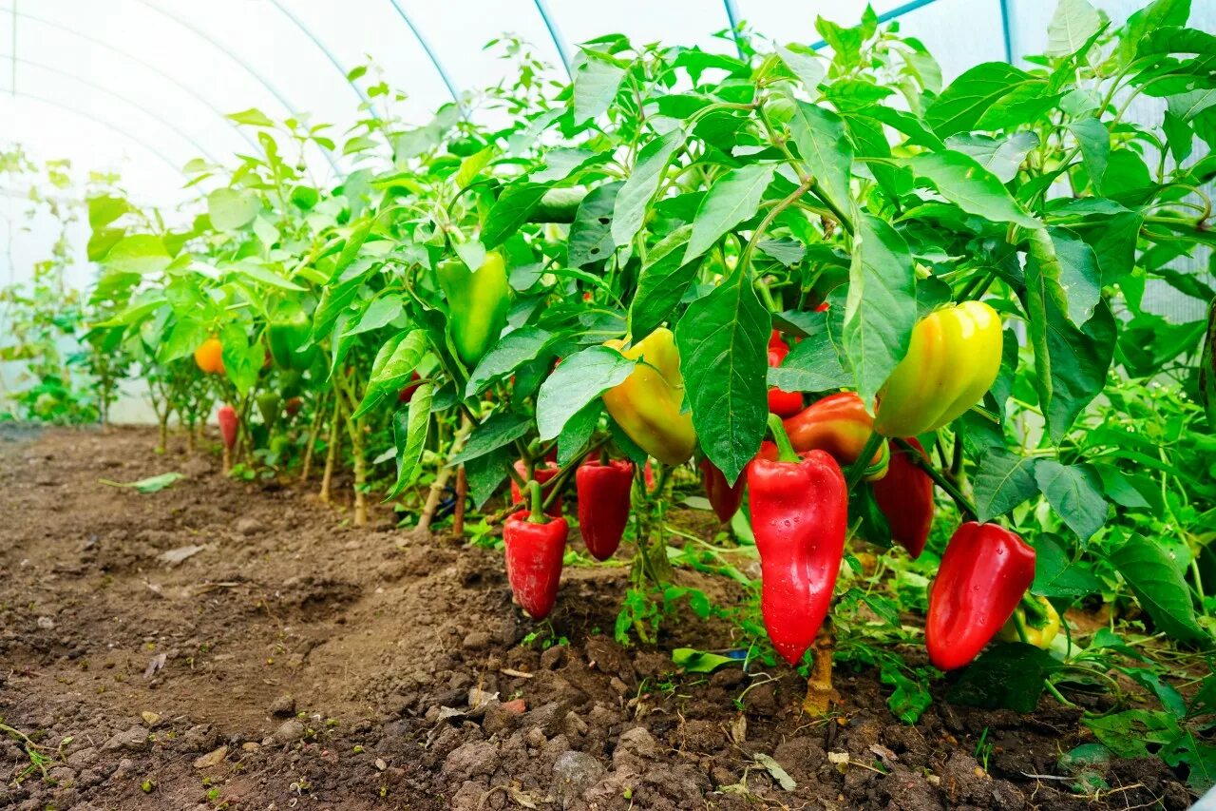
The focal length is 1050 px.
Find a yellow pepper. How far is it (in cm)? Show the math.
Pixel: (654, 398)
Edges: (642, 339), (667, 463)
Size in the image = √((667 − 642)² + (463 − 339)²) = 126 px
True size ≈ 9.8 cm
Depth = focal length × true size ÷ size in the image = 1050 × 9.8 ÷ 126 = 81.7 cm
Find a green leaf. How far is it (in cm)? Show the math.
Pixel: (728, 372)
Edges: (725, 281), (730, 481)
Size in the image = √((730 − 725)² + (481 − 281)²) = 200 px
True size ≈ 12.9 cm
Depth = focal length × true size ÷ size in the image = 1050 × 12.9 ÷ 200 = 67.7 cm
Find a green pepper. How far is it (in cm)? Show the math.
Pixel: (476, 304)
Edges: (472, 365), (486, 254)
Size in the image = √((486 − 472)² + (365 − 254)²) = 112 px
True size ≈ 9.7 cm
Depth = focal length × true size ÷ size in the image = 1050 × 9.7 ÷ 112 = 90.9 cm
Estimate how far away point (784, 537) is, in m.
0.757
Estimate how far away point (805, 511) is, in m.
0.755
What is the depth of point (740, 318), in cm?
67.6
